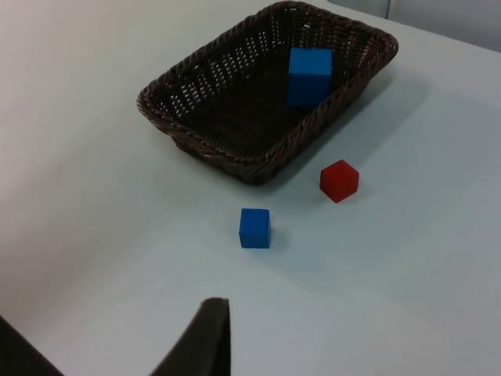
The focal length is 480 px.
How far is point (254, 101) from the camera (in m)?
0.617
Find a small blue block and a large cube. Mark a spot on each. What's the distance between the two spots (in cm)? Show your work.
Small blue block: at (254, 227), depth: about 45.8 cm
Large cube: at (309, 74), depth: about 56.0 cm
Gap in the image plane: about 18.5 cm
Depth gap = 56.0 - 45.8 = 10.2 cm
Distance = sqrt(gap in the image plane^2 + depth gap^2) = sqrt(18.5^2 + 10.2^2) = 21.1 cm
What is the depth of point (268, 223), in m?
0.464
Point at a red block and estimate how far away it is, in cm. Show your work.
Location: (338, 180)
Opposite edges: (326, 194), (353, 167)
Size in pixels = sqrt((353 - 326)^2 + (194 - 167)^2) = 38 px
True size: about 4.1 cm
Depth = focal length * true size / size in pixels = 480 * 4.1 / 38 = 51.8 cm
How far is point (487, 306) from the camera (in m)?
0.425
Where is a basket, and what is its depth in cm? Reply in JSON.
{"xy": [205, 148], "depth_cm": 49.4}
